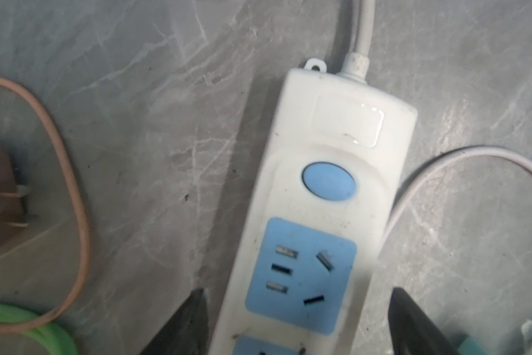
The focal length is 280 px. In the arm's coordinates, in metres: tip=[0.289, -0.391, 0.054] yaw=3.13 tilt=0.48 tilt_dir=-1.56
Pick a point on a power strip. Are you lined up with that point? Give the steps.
Power strip: pixel (333, 166)
Spot straight below the gripper: (301, 292)
Gap right in the image: about 0.012 m
Gap up in the image: about 0.043 m
Image right, in the arm's axes = (cos(yaw), sin(yaw)) = (cos(3.13), sin(3.13)) = (-1.000, 0.012)
Image up, in the arm's axes = (-sin(yaw), cos(yaw)) = (-0.012, -1.000)
Move = gap right * image right + gap up * image up = 0.012 * (-1.000, 0.012) + 0.043 * (-0.012, -1.000) = (-0.013, -0.043) m
Goal = tip + move = (0.289, -0.391) + (-0.013, -0.043) = (0.276, -0.434) m
Distance to move = sqrt((-0.013)^2 + (-0.043)^2) = 0.045 m
Lined up (within 0.02 m)? 0.045 >= 0.02, so no
